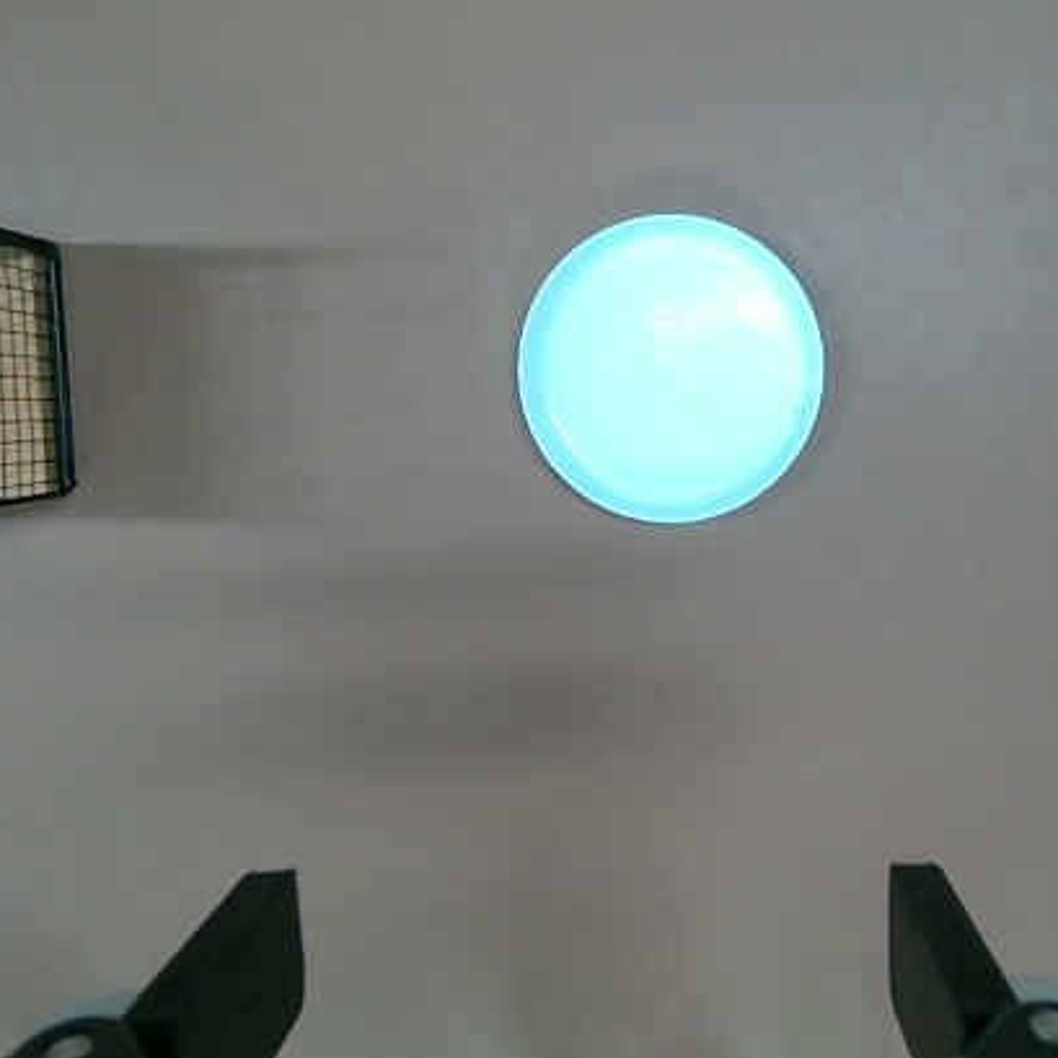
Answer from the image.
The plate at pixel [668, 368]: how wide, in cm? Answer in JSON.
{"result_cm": 18.7}
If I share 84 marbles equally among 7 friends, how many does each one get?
12 marbles
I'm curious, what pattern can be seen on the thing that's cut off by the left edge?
A grid of thin dark lines
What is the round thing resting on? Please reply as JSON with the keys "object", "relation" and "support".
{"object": "light blue plate", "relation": "on", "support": "plain grey surface"}
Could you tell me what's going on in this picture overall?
A light blue round plate sits on a plain grey surface, seen from above. Part of a dark-rimmed object with a beige checked face pokes in at the left edge. Two black gripper fingers reach in from the bottom corners.
